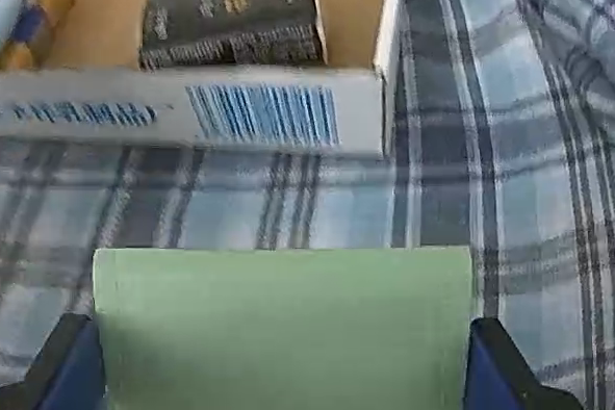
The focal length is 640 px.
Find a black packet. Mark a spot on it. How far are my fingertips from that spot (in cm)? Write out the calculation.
Where the fingertips would meet: pixel (279, 336), depth: about 12.9 cm
Black packet: pixel (235, 13), depth: about 22.0 cm
Ahead = object depth - fingertip depth = 22.0 - 12.9 = 9.1 cm
Right of the fingertips: about -1.4 cm
Down from the fingertips: about -8.8 cm
Straight-line distance = sqrt(ahead^2 + right^2 + down^2) = sqrt(9.1^2 + (-1.4)^2 + (-8.8)^2) = 12.7 cm
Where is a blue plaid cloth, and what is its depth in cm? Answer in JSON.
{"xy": [589, 91], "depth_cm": 20.8}
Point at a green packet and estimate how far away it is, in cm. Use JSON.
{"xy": [287, 403], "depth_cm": 11.2}
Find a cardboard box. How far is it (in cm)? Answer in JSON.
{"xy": [131, 117], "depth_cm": 22.9}
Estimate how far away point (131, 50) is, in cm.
28.2
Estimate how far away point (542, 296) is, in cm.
17.7
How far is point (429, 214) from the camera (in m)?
0.20
